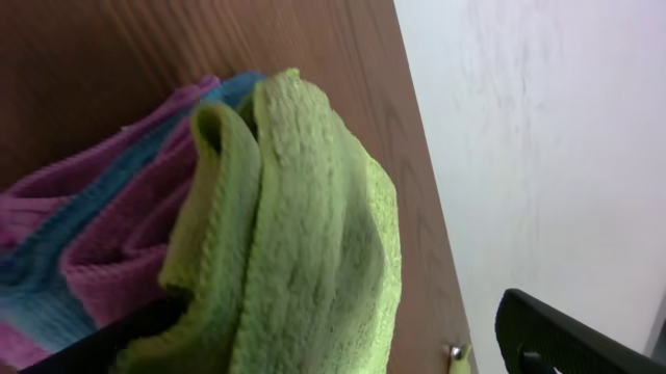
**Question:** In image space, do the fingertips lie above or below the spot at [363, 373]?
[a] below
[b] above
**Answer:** b

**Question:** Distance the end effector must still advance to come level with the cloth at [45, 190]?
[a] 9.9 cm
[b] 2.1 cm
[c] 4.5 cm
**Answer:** c

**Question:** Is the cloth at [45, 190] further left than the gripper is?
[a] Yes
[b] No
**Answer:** a

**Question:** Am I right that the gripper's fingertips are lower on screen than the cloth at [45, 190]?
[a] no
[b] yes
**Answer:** b

